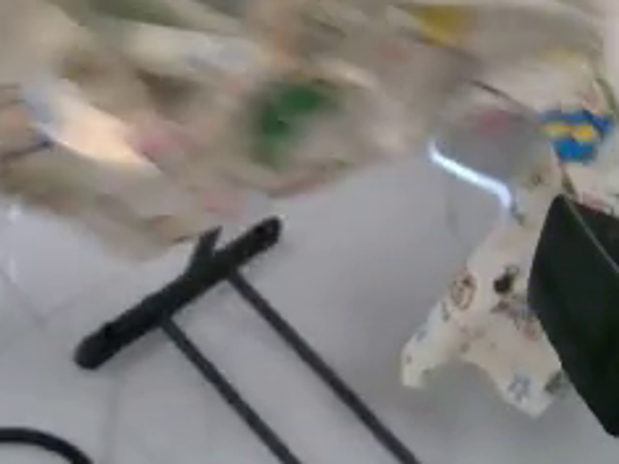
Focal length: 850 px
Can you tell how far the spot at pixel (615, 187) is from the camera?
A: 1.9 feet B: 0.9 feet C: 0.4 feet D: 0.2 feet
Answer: A
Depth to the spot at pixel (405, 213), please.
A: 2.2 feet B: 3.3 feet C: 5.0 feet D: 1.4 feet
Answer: C
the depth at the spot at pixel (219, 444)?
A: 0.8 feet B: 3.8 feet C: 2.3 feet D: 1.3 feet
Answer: B
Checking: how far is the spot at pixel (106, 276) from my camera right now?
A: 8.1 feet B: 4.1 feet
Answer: B
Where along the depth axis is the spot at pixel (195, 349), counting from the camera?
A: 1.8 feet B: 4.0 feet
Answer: B
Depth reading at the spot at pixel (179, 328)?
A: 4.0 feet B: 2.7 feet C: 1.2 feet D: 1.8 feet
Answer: A
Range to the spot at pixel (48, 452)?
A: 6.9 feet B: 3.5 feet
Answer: B
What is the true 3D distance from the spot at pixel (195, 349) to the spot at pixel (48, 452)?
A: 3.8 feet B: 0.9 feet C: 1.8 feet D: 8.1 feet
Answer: B
